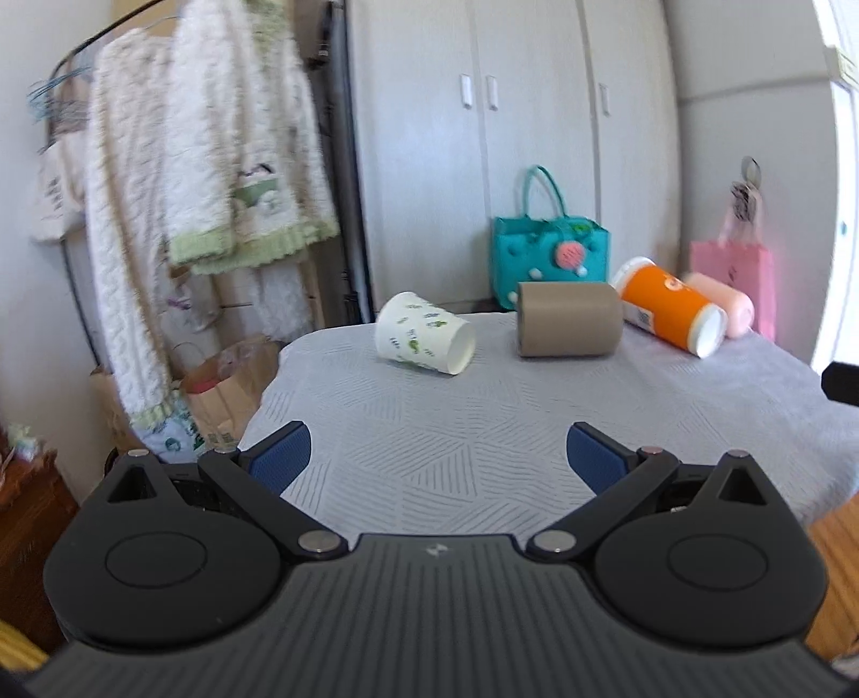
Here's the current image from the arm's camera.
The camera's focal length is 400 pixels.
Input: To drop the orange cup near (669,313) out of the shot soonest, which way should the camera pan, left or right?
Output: left
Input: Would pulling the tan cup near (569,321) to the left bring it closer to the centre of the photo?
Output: yes
